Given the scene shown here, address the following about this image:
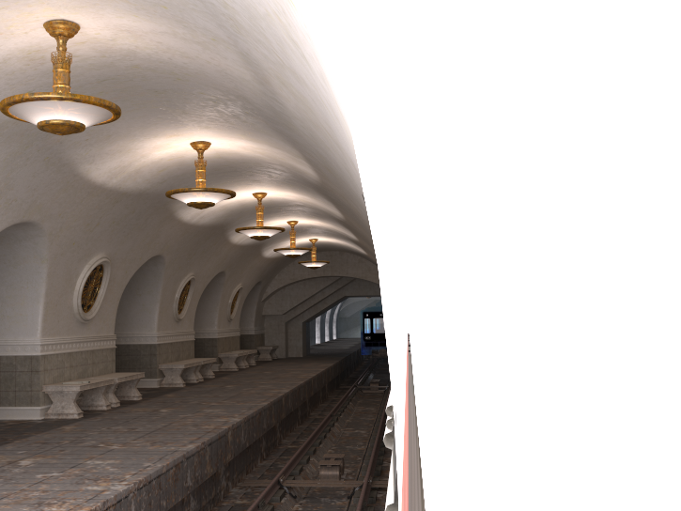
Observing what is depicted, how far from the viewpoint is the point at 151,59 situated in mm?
7976

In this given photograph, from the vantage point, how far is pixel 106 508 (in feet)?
21.9

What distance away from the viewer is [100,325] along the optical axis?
1505 cm

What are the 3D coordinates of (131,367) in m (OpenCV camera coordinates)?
(-4.69, 2.53, 18.51)

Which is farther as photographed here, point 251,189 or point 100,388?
point 251,189

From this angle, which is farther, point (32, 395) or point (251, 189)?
point (251, 189)

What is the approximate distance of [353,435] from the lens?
1869 centimetres

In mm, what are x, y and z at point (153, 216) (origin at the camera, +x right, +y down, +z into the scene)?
(-3431, -715, 15130)

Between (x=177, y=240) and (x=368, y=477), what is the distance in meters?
7.67

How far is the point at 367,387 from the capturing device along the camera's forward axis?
29.5 metres

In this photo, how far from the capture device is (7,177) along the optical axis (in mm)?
9878

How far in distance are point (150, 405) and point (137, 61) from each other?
792cm

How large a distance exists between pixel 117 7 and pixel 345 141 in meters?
2.81

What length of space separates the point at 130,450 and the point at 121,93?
4021 mm

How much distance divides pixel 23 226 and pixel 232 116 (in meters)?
3.80

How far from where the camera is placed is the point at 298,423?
64.1 ft

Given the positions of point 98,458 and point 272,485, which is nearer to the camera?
point 98,458

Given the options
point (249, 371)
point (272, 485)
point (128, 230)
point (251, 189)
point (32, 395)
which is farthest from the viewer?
point (249, 371)

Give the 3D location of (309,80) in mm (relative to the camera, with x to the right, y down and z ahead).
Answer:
(-174, -977, 4649)

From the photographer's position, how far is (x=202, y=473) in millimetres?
9834

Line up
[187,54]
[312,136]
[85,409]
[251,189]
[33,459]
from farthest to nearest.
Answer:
[251,189], [85,409], [33,459], [312,136], [187,54]

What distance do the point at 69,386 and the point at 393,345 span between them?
11.1 meters

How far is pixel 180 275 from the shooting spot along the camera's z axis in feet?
63.7
